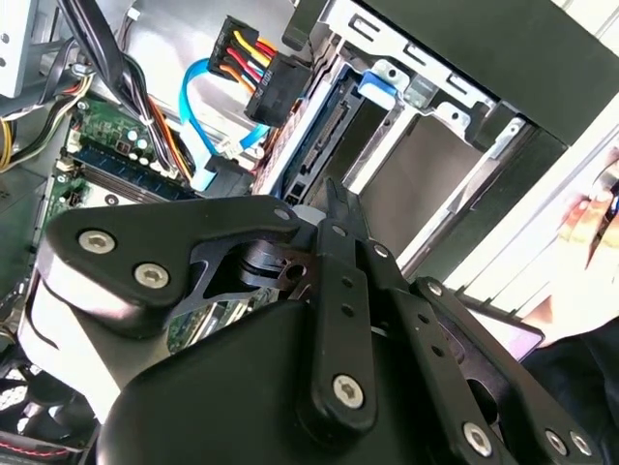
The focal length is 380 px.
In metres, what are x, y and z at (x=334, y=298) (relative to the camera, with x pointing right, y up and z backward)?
(0.006, -0.015, -0.085)

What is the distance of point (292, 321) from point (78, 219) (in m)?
0.048

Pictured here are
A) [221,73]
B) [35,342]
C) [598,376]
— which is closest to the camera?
[35,342]

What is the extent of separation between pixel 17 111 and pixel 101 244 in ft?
0.713

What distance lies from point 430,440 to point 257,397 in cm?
3.2

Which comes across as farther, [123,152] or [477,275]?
[477,275]

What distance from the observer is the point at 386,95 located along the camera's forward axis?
0.537ft

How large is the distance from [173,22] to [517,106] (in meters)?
0.255

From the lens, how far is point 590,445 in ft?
0.275

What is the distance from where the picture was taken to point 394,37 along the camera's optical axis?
0.146 meters

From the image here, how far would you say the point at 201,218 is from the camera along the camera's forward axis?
0.307 ft

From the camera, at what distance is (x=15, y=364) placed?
34.2cm

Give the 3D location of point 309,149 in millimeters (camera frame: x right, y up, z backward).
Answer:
(1, 40, -189)

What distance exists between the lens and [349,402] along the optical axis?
0.205 ft

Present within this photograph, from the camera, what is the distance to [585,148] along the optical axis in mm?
351

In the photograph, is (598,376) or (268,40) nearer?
(268,40)

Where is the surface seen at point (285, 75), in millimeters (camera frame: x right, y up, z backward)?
(-8, 52, -128)

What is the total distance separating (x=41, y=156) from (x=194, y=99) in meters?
0.148

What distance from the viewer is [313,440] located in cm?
6.1

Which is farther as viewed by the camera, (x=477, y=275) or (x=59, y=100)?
(x=477, y=275)

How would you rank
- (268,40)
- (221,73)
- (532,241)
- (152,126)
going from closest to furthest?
(221,73) < (152,126) < (268,40) < (532,241)

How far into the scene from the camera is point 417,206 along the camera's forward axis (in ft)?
0.829

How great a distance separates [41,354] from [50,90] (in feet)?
0.727
